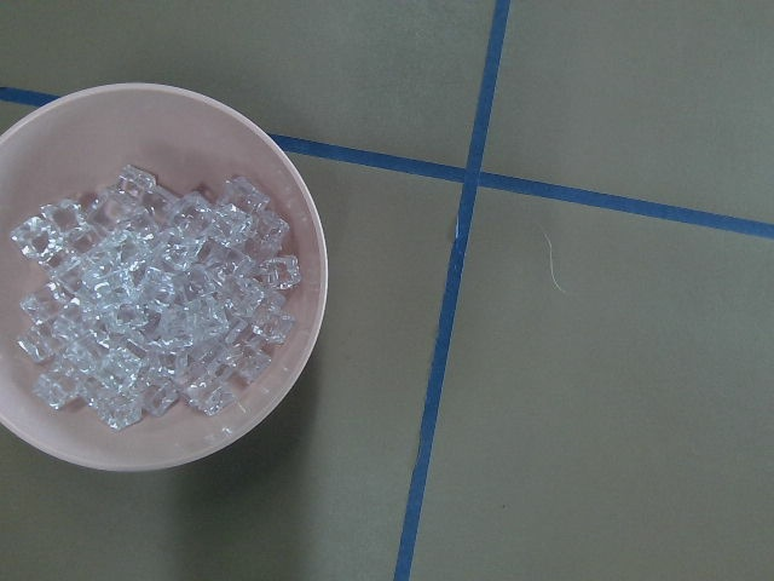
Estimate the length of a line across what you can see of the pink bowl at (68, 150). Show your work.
Physical size ≈ 19.8 cm
Opposite edges: (163, 86), (163, 466)
Size in the image = 466 - 86 = 380 px
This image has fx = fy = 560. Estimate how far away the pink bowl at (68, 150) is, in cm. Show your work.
Depth = focal length · physical size / size in the image = 560 · 19.8 / 380 = 29.2 cm
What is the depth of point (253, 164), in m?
0.332
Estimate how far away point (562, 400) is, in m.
0.388
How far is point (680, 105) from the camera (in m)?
0.397
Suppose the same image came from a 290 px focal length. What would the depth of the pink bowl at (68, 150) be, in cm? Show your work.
Depth = focal length · physical size / size in the image = 290 · 19.8 / 380 = 15.1 cm
